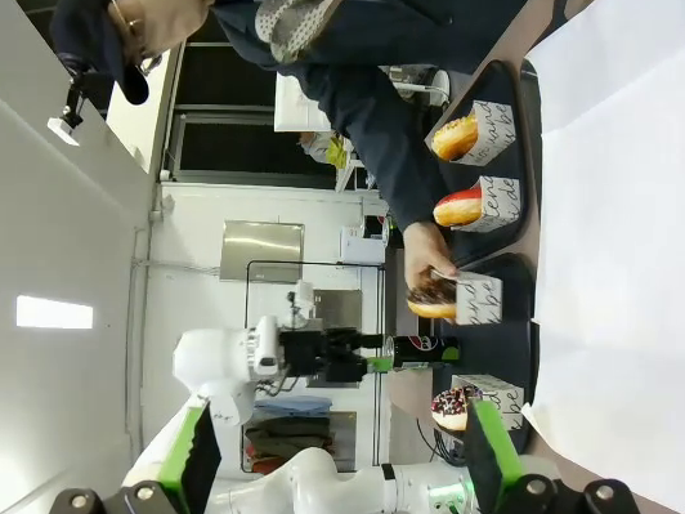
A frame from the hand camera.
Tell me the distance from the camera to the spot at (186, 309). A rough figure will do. The depth is 4.0 meters.
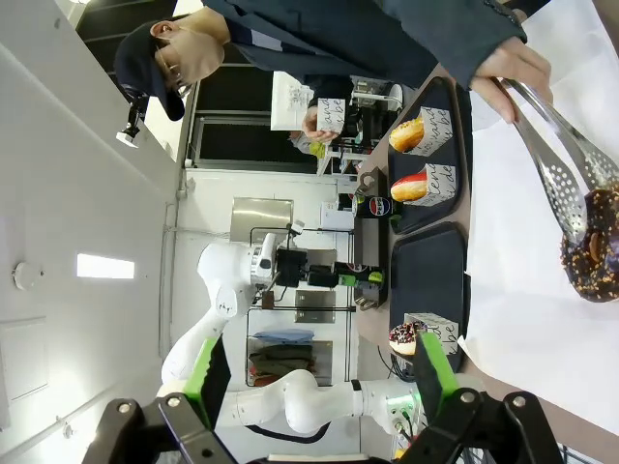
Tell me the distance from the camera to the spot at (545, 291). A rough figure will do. The depth is 0.3 meters.
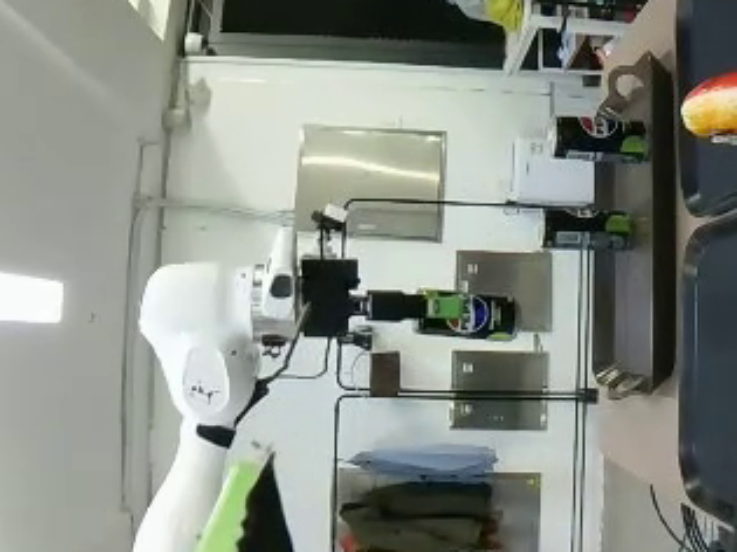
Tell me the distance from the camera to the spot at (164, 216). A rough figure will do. The depth is 4.3 meters.
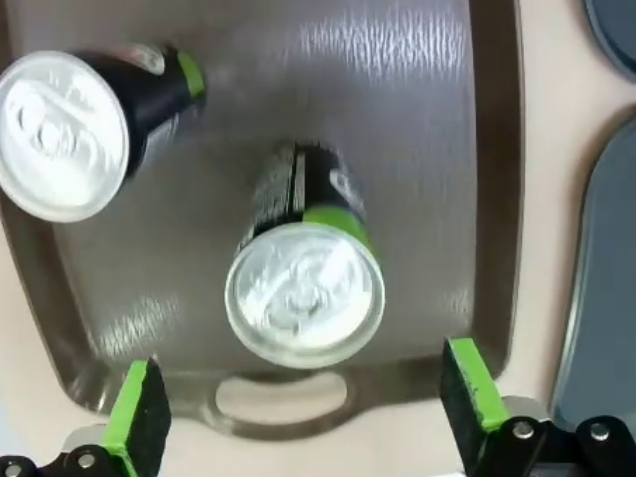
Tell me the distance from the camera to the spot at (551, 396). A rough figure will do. The depth is 0.3 meters.
